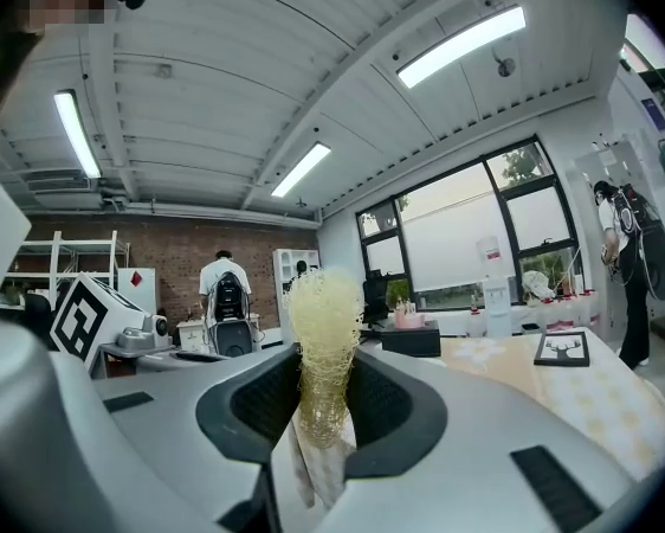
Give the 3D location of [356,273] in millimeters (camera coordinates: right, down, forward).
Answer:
(507, 138, 3707)

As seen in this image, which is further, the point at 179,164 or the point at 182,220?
the point at 182,220

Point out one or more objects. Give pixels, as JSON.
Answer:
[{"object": "mesh scrubber", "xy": [321, 315]}]

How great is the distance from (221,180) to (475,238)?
3964mm

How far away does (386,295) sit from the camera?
2977 millimetres

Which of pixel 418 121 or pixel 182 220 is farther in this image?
pixel 182 220

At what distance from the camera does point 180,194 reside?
7.834 ft

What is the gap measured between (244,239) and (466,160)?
4171 millimetres

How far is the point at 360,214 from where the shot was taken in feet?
12.695

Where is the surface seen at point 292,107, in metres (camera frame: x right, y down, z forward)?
(-0.401, -1.676, 1.451)

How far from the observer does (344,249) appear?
391.9 cm

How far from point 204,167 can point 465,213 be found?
13.058 feet

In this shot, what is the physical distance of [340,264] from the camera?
158.63 inches

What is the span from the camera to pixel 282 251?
137.50 inches

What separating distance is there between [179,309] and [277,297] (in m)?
1.796

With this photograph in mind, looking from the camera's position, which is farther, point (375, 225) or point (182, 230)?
point (375, 225)

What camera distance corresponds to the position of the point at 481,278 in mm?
2239

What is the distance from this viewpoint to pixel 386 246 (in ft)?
11.261
